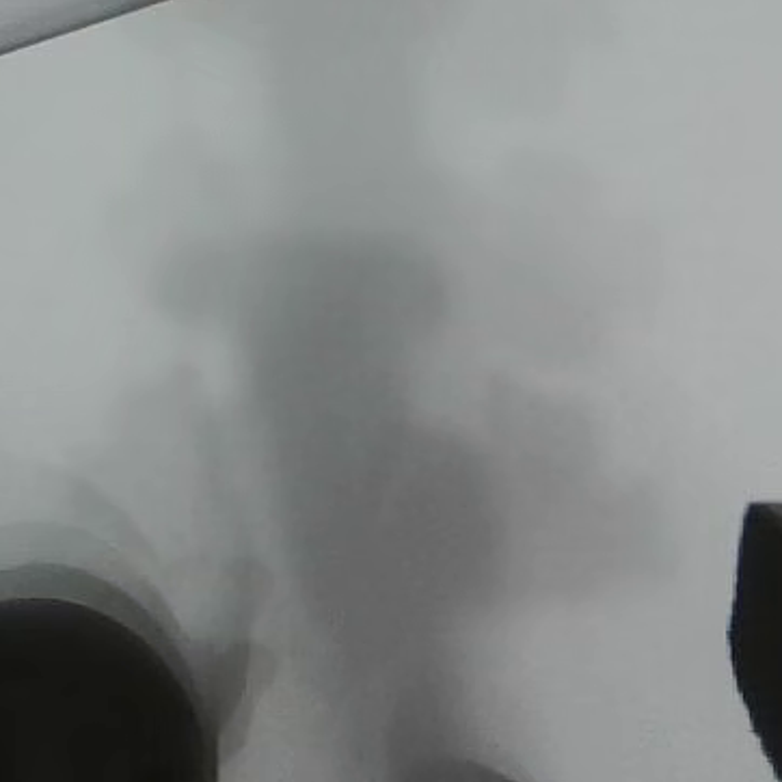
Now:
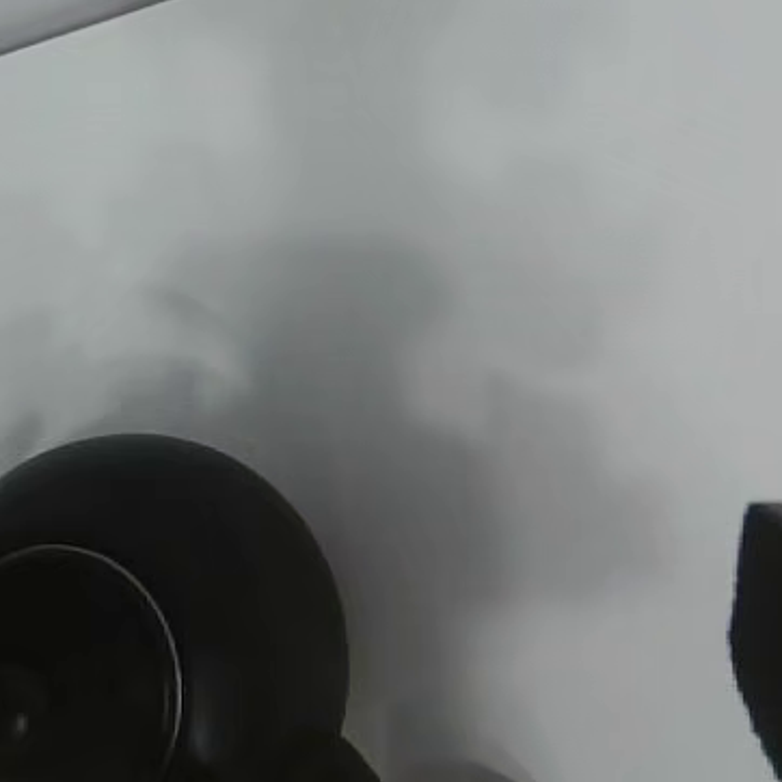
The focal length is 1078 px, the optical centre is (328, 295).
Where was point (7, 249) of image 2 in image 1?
[6, 249]
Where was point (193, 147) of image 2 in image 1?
[192, 147]
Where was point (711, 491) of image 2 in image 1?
[717, 488]
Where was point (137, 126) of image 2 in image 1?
[136, 125]
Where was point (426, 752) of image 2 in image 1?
[426, 753]
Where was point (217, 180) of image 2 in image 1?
[216, 179]
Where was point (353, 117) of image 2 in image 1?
[352, 117]
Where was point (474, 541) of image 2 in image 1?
[474, 541]
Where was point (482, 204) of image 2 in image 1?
[482, 203]
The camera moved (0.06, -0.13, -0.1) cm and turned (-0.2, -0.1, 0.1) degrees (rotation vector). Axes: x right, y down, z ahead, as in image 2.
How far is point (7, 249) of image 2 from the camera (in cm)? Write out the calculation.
Same point in image 1: (6, 249)
Lens distortion: small
With the camera's turn undone = (6, 249) rotated by (0.2, 0.1, -0.1) degrees = (8, 246)
Parallax in y = 246 - 249 = -3 px, too small to triangulate
Estimated depth: about 46.4 cm
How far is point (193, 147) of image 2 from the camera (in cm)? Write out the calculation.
Same point in image 1: (192, 147)
Lens distortion: small
With the camera's turn undone = (192, 147) rotated by (0.2, 0.1, -0.1) degrees = (194, 143)
Parallax in y = 143 - 147 = -4 px, too small to triangulate
Estimated depth: about 43.4 cm
